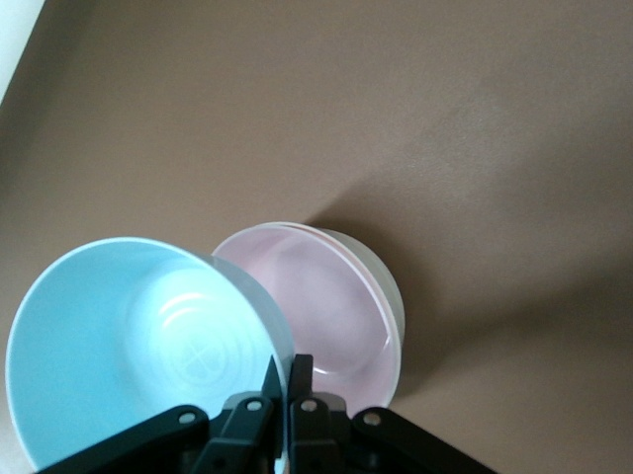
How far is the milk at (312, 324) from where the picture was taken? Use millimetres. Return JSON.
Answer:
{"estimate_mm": null}
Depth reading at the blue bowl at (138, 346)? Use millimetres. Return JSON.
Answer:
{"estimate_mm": 181}
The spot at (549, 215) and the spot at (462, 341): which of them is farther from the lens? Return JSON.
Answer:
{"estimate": "spot at (462, 341)"}
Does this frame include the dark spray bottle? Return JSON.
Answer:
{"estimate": false}
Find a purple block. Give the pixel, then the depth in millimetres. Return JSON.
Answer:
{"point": null, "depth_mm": null}
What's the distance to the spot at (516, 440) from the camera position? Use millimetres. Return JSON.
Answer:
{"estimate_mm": 203}
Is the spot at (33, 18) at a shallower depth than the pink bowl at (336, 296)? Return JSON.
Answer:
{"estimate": false}
